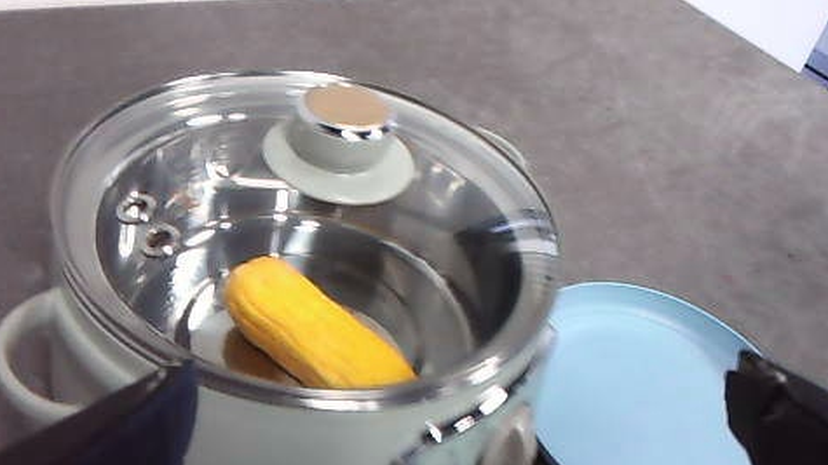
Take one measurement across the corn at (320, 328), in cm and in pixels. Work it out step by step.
True size: about 4.1 cm
Opposite edges: (287, 370), (338, 306)
Apparent size = sqrt((338 - 287)^2 + (370 - 306)^2) = 82 px
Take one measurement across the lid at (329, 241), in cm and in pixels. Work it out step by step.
True size: about 23.6 cm
Opposite edges: (53, 199), (554, 276)
Apparent size = sqrt((554 - 53)^2 + (276 - 199)^2) = 507 px
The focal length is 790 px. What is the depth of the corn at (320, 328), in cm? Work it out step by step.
Distance = focal length * true size / apparent size = 790 * 4.1 / 82 = 39.5 cm
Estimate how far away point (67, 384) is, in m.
0.357
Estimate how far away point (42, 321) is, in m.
0.327
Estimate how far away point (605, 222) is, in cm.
68.1
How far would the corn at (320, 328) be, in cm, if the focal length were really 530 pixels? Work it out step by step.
Distance = focal length * true size / apparent size = 530 * 4.1 / 82 = 26.5 cm
